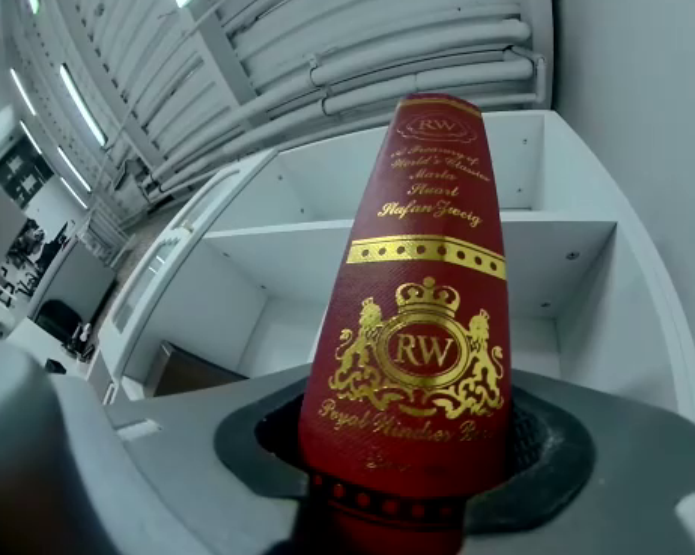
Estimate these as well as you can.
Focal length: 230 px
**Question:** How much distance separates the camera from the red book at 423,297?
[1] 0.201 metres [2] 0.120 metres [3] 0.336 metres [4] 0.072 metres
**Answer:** 4

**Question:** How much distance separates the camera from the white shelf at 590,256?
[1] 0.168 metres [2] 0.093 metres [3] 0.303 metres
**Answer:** 1

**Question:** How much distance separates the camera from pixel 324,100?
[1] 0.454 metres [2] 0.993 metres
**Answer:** 2

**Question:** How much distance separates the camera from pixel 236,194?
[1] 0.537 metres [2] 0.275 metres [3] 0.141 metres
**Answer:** 1

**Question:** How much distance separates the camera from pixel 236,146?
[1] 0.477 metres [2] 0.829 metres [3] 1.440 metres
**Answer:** 3

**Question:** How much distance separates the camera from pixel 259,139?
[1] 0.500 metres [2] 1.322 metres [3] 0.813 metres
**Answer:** 2

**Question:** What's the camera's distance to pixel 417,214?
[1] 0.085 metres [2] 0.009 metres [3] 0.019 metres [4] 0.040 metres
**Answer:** 1

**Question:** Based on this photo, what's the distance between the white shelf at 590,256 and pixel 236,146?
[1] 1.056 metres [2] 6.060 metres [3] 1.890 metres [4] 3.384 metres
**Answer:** 3

